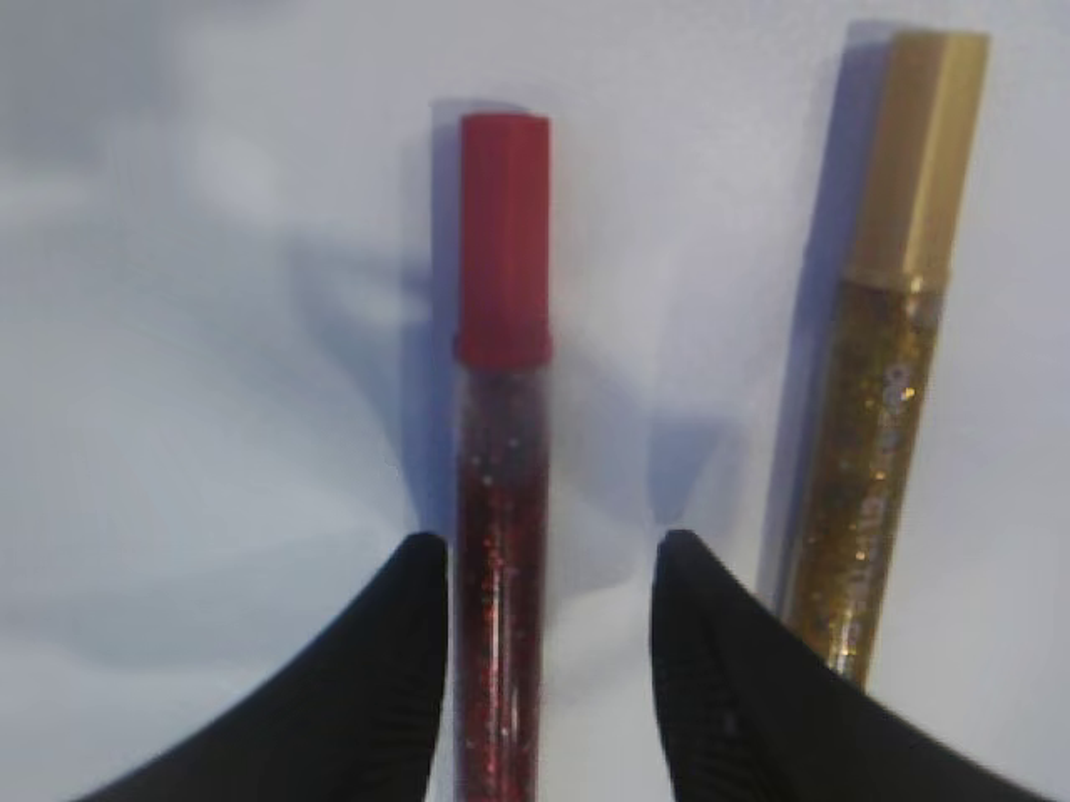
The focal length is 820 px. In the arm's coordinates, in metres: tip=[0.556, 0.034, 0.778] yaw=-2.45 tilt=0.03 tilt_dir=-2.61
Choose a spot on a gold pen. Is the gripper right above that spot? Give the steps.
Gold pen: pixel (896, 274)
Going straight down, the gripper lands at: (550, 575)
Gap right in the picture ≈ 0.046 m
Gap up in the picture ≈ 0.046 m
Picture right, in the arm's axes = (cos(yaw), sin(yaw)) = (cos(-2.45), sin(-2.45)) = (-0.770, -0.638)
Picture up, in the arm's axes = (-sin(yaw), cos(yaw)) = (0.638, -0.770)
Move = gap right × picture right + gap up × picture up = 0.046 × (-0.770, -0.638) + 0.046 × (0.638, -0.770) = (-0.006, -0.065) m
Target = tip + move = (0.556, 0.034) + (-0.006, -0.065) = (0.550, -0.031) m
Distance to move = √((-0.006)² + (-0.065)²) = 0.065 m
Lined up (within 0.02 m)? 0.065 ≥ 0.02, so no
